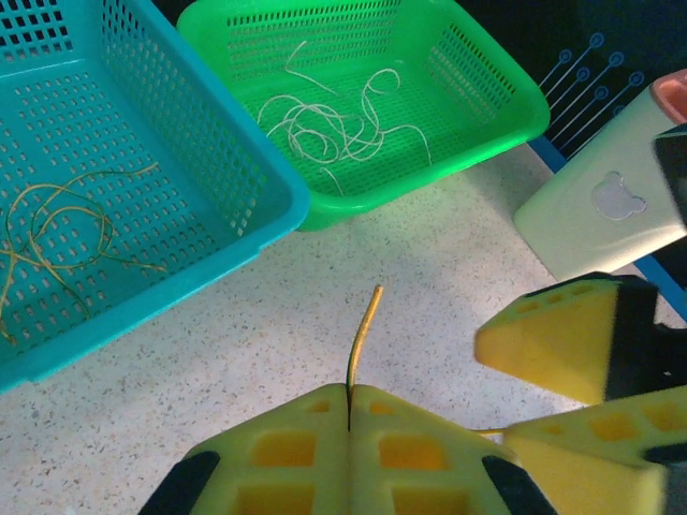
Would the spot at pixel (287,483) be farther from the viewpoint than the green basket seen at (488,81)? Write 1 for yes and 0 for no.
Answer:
0
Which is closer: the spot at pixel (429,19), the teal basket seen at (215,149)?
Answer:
the teal basket seen at (215,149)
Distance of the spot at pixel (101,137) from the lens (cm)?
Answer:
39.2 cm
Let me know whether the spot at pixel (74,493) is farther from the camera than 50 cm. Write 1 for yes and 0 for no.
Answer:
0
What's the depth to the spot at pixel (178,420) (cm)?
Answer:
30.7 cm
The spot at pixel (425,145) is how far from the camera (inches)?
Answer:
20.3 in
